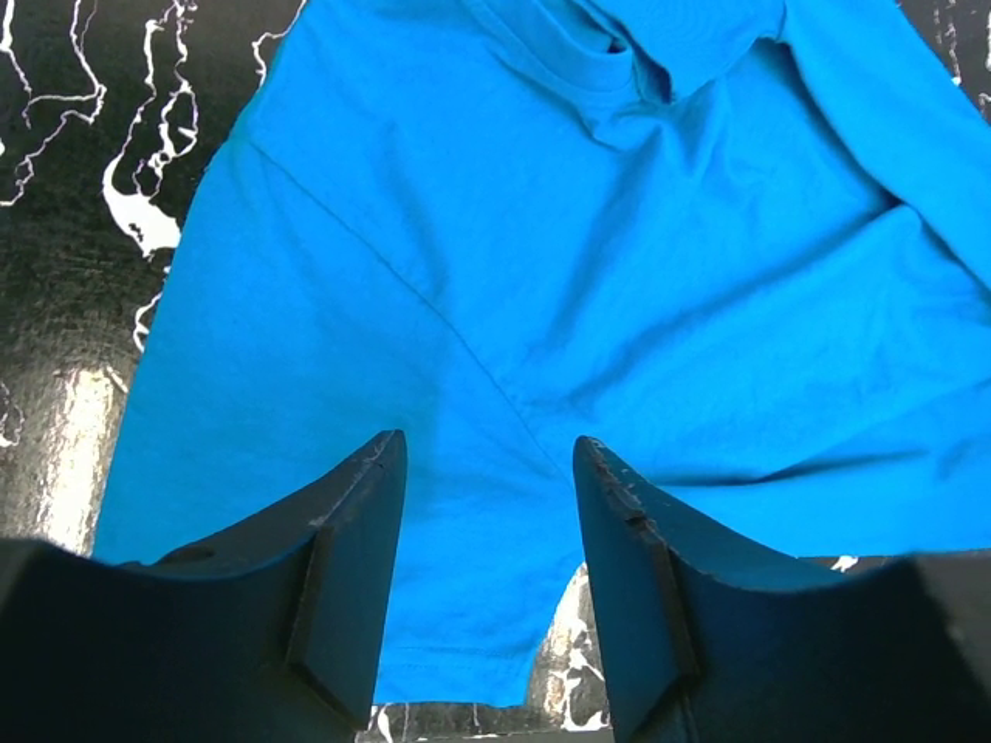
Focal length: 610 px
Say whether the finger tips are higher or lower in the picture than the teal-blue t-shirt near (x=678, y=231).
lower
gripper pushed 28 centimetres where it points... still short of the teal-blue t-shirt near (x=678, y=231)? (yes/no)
no
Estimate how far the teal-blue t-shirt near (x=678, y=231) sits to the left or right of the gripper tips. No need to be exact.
right: 8 centimetres
